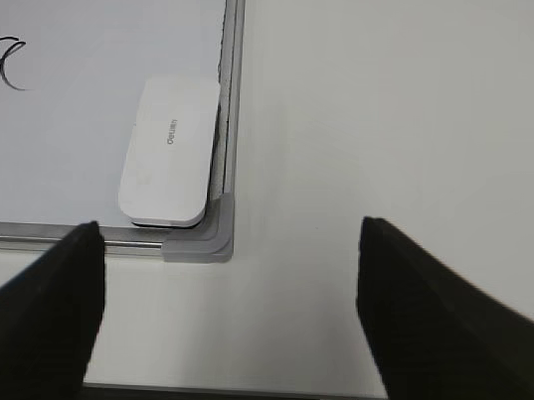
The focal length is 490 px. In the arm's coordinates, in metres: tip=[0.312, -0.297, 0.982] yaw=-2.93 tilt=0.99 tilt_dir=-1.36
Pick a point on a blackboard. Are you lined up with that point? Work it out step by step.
Blackboard: pixel (93, 20)
Spot straight below the gripper: (221, 376)
Gap right in the image: about -0.124 m
Gap up in the image: about 0.325 m
Image right, in the arm's axes = (cos(yaw), sin(yaw)) = (cos(-2.93), sin(-2.93)) = (-0.978, -0.210)
Image up, in the arm's axes = (-sin(yaw), cos(yaw)) = (0.210, -0.978)
Move = gap right * image right + gap up * image up = -0.124 * (-0.978, -0.210) + 0.325 * (0.210, -0.978) = (0.190, -0.292) m
Goal = tip + move = (0.312, -0.297) + (0.190, -0.292) = (0.502, -0.589) m
Length of the move = sqrt(0.190^2 + (-0.292)^2) = 0.348 m
Lined up (within 0.02 m)? 0.348 >= 0.02, so no
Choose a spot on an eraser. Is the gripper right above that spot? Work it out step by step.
Eraser: pixel (169, 152)
Spot straight below the gripper: (221, 376)
Gap right in the image: about -0.038 m
Gap up in the image: about 0.143 m
Image right, in the arm's axes = (cos(yaw), sin(yaw)) = (cos(-2.93), sin(-2.93)) = (-0.978, -0.210)
Image up, in the arm's axes = (-sin(yaw), cos(yaw)) = (0.210, -0.978)
Move = gap right * image right + gap up * image up = -0.038 * (-0.978, -0.210) + 0.143 * (0.210, -0.978) = (0.067, -0.132) m
Goal = tip + move = (0.312, -0.297) + (0.067, -0.132) = (0.379, -0.429) m
Length of the move = sqrt(0.067^2 + (-0.132)^2) = 0.148 m
Lined up (within 0.02 m)? 0.148 >= 0.02, so no
